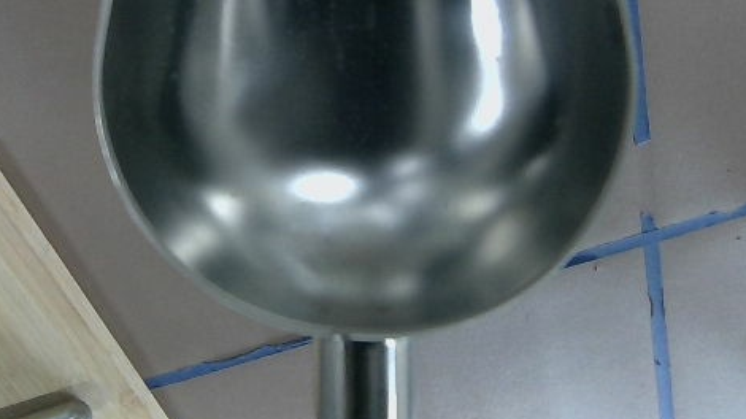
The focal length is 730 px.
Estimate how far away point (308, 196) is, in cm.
13.6
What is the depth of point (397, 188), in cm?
13.6
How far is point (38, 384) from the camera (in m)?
0.449
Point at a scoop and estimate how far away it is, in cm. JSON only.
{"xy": [364, 65], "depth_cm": 14.1}
